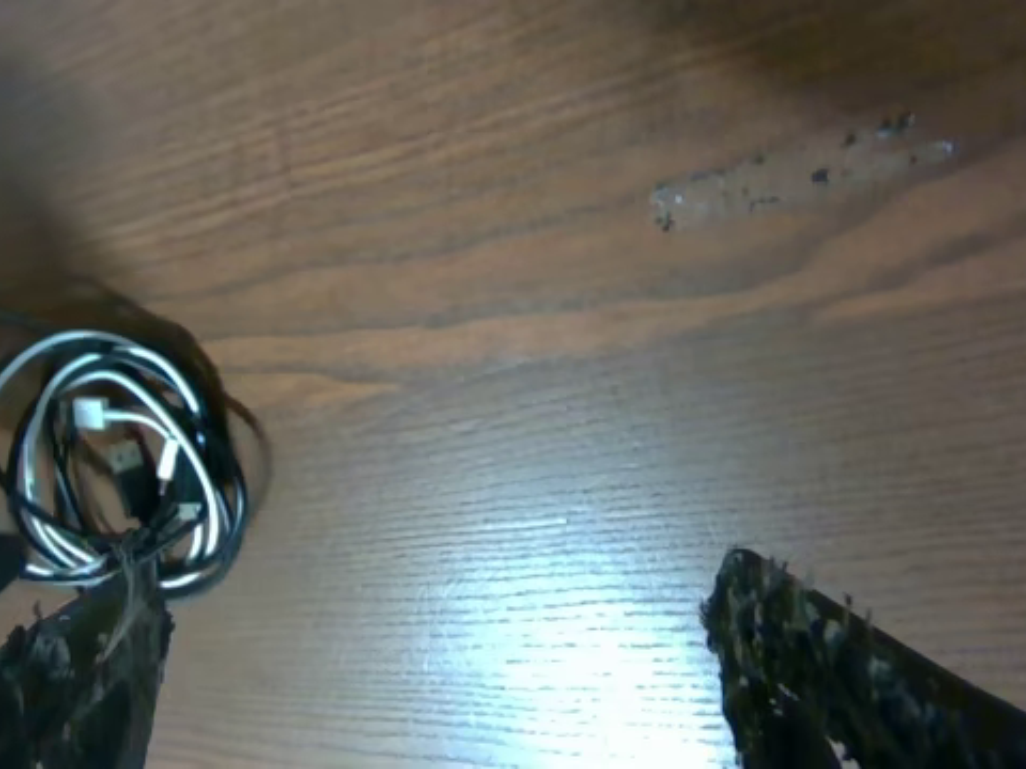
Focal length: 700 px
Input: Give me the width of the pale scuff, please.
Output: About 19 millimetres
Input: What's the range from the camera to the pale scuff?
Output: About 208 millimetres
